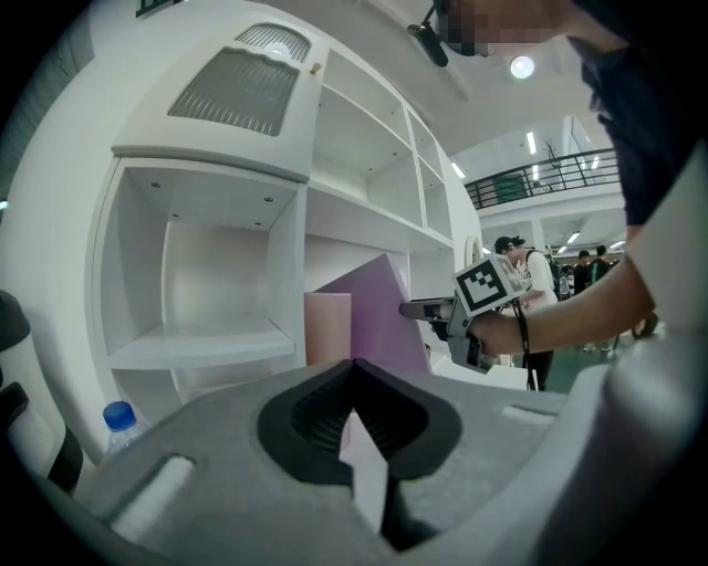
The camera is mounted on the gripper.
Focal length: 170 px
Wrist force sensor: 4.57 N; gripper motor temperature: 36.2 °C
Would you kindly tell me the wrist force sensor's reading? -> 4.57 N
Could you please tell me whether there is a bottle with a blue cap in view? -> Yes, there is.
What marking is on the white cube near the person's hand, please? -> A black-and-white square fiducial marker
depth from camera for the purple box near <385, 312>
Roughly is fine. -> 33 cm
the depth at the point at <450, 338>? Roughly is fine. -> 23 cm
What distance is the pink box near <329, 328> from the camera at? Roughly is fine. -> 26 cm
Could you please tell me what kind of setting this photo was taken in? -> A large indoor hall
